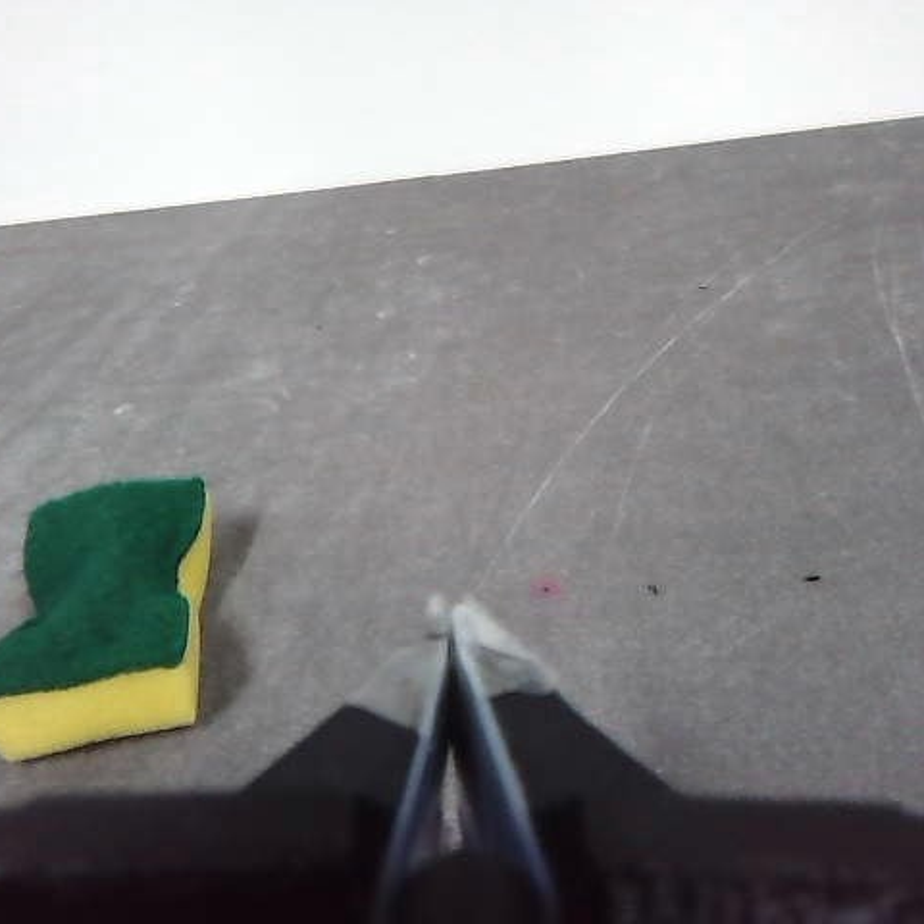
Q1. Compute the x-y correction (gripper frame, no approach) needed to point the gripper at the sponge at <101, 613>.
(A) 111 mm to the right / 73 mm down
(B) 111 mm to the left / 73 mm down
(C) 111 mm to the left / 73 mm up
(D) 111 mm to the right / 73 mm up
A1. B

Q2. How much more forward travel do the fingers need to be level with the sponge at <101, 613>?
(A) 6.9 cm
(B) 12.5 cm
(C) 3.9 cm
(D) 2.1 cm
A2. B

